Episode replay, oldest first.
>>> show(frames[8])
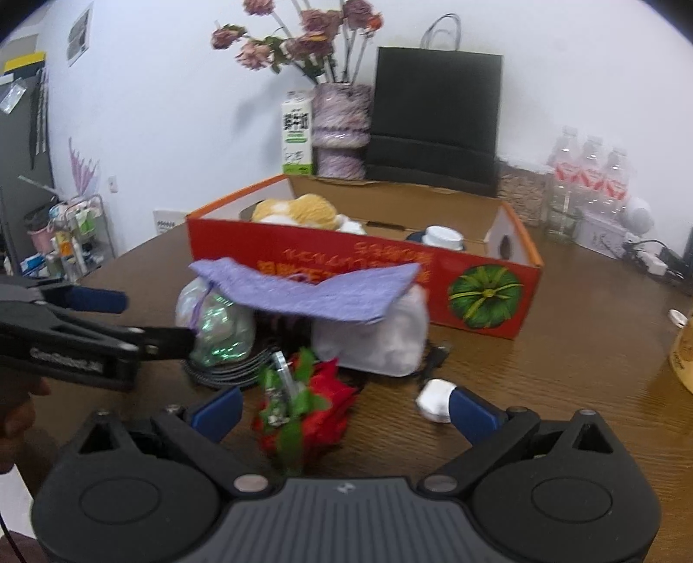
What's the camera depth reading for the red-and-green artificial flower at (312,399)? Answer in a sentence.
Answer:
The red-and-green artificial flower at (312,399) has a depth from the camera of 15.0cm.
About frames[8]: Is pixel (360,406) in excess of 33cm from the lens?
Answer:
no
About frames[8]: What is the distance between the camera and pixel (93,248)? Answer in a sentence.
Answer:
Relative to the camera, pixel (93,248) sits at a depth of 144.8cm.
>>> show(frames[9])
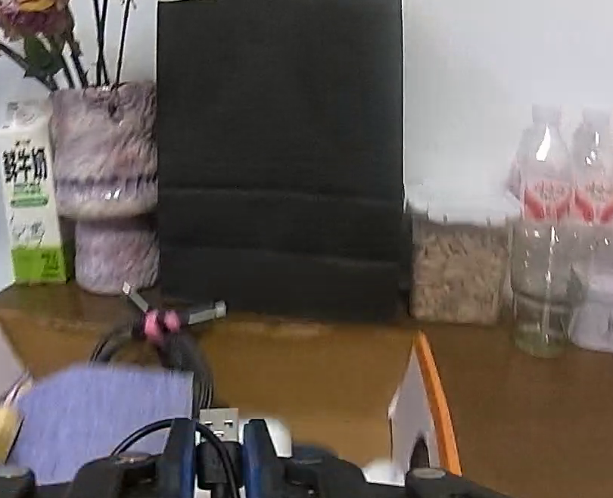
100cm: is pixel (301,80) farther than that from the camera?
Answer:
no
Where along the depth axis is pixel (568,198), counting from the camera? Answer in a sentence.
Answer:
Seen from the camera, pixel (568,198) lies at a depth of 55.7cm.
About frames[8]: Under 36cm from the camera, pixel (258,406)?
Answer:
yes
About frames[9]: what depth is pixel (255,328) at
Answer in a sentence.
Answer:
Pixel (255,328) is at a depth of 38.6cm.
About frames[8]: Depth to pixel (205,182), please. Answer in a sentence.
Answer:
The camera sees pixel (205,182) at a depth of 96.9cm.
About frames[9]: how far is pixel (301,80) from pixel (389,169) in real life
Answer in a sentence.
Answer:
Measured point to point, pixel (389,169) and pixel (301,80) are 11.7cm apart.
